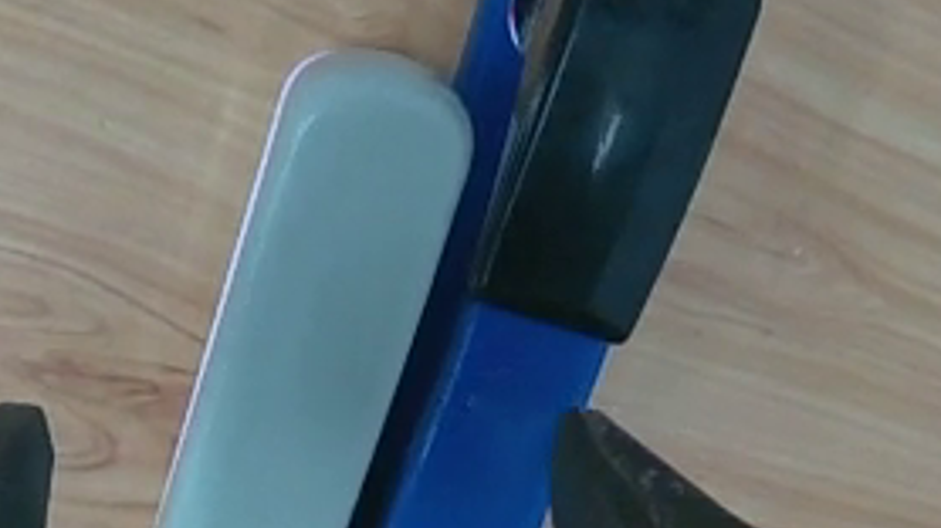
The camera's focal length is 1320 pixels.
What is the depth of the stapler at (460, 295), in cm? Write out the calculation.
Real size ≈ 5.7 cm
Endpoints: (249, 210), (607, 355)
Apparent size = √((607 - 249)² + (355 - 210)²) = 386 px
Distance = focal length × real size / apparent size = 1320 × 5.7 / 386 = 19.5 cm
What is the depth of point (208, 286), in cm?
24.2
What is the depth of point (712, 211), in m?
0.247
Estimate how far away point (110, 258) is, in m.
0.241
